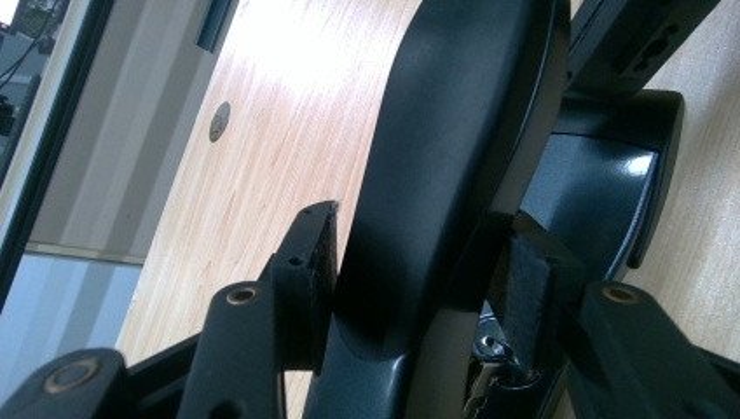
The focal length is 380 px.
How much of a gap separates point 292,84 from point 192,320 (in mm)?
242

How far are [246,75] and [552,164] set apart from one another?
357 mm

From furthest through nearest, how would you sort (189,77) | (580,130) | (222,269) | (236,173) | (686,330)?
(189,77)
(236,173)
(222,269)
(580,130)
(686,330)

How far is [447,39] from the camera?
6.8 centimetres

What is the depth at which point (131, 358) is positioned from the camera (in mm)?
449

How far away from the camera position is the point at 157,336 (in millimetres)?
415

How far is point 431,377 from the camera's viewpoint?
2.78 inches

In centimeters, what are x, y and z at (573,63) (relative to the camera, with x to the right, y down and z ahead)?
(6.1, -4.4, 11.4)

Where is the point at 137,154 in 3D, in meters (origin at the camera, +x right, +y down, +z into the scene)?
(-0.810, -0.191, 1.305)

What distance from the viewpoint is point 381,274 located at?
0.234 feet

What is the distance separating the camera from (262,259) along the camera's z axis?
0.302 m

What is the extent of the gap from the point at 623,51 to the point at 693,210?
0.061 metres

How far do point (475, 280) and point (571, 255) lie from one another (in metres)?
0.018

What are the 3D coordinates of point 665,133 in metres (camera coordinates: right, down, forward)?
(0.097, -0.025, 0.124)

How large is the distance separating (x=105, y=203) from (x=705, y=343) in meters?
1.512

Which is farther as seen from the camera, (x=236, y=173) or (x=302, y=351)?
(x=236, y=173)

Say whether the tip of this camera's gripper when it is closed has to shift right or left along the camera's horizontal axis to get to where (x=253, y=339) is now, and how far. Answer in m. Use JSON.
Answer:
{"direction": "left", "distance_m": 0.027}

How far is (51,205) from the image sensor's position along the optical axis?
1157 mm

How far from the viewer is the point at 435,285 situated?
6.5 centimetres

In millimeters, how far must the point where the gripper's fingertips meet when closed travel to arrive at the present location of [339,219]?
137

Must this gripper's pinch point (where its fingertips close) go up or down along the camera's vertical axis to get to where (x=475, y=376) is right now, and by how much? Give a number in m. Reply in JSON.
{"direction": "down", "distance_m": 0.051}

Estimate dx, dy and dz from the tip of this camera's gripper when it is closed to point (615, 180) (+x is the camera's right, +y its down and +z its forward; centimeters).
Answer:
(7.5, -1.7, 1.6)

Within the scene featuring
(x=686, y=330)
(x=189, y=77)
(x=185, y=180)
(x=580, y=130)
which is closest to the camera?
(x=686, y=330)

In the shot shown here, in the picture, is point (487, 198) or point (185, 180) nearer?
point (487, 198)

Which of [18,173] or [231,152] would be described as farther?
[18,173]

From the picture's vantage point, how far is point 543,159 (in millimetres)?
148

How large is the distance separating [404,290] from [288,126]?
10.93 inches
